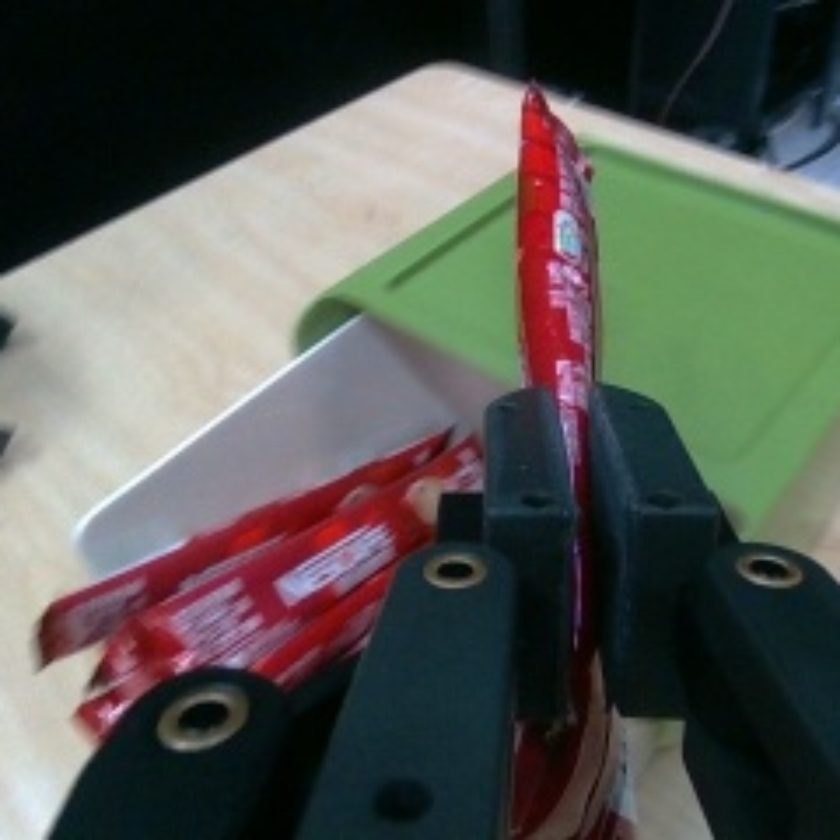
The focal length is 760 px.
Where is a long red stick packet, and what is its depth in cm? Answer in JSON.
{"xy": [89, 614], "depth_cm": 19.5}
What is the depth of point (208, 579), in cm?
21.4
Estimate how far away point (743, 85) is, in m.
1.47
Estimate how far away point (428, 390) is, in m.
0.28
